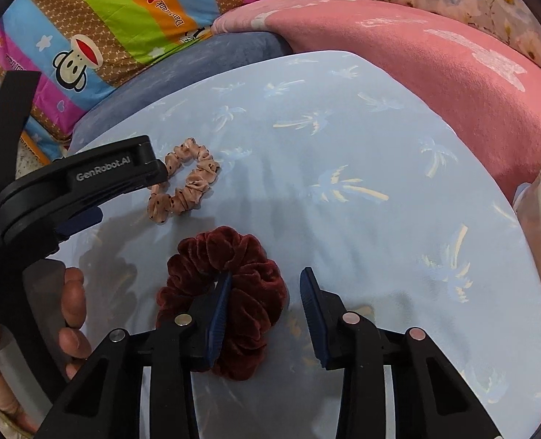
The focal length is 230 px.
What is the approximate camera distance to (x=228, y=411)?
0.296ft

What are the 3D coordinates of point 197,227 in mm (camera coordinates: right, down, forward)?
(-53, 6, 159)

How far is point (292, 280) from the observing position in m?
0.124

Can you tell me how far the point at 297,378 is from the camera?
0.312ft

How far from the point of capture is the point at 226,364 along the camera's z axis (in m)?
0.096

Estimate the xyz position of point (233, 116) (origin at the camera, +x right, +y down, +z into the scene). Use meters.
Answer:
(-0.040, -0.112, 0.227)

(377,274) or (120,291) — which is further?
(120,291)

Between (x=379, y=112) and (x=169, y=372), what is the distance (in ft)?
0.784

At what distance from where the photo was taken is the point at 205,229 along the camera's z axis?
15.7 cm

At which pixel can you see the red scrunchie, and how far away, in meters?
(255, 290), 0.111 meters

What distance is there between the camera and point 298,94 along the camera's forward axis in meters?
0.224

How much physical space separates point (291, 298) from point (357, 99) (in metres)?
0.204

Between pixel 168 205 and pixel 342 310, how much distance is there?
0.142 metres

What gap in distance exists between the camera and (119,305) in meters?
0.140

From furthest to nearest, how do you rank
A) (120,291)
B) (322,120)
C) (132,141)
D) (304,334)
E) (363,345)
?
1. (322,120)
2. (120,291)
3. (304,334)
4. (132,141)
5. (363,345)

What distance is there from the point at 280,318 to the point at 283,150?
128mm

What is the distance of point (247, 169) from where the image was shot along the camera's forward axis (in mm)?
178

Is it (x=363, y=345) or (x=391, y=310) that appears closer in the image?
(x=363, y=345)
